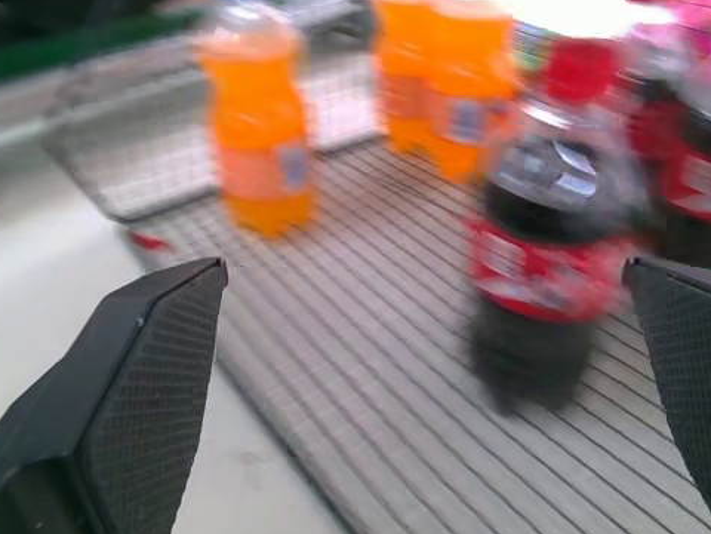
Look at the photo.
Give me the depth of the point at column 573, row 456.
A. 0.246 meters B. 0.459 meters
A
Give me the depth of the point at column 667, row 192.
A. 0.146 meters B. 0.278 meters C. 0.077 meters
B
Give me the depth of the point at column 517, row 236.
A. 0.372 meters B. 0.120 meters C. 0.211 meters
C
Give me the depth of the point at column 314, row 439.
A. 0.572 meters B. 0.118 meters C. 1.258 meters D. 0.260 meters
D
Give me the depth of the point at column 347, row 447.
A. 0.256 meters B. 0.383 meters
A
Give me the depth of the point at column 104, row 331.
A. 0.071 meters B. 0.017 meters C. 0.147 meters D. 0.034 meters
A
